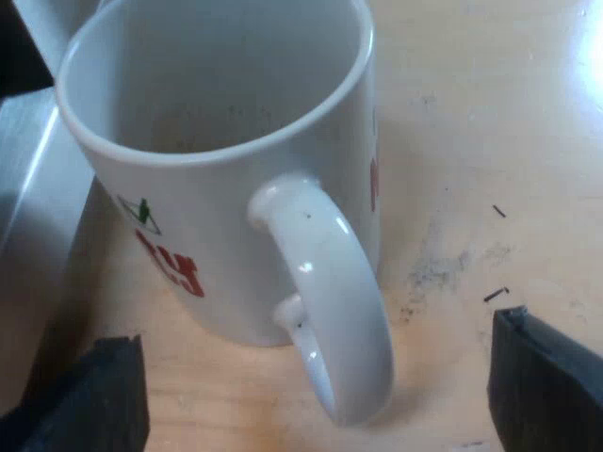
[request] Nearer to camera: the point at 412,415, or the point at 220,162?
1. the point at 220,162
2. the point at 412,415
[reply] 1. the point at 220,162
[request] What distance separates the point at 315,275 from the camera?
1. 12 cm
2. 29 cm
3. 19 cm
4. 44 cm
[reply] 1. 12 cm
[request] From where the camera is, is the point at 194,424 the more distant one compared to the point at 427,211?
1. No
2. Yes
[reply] 1. No
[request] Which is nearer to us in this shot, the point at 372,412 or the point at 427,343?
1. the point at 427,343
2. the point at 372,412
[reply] 2. the point at 372,412
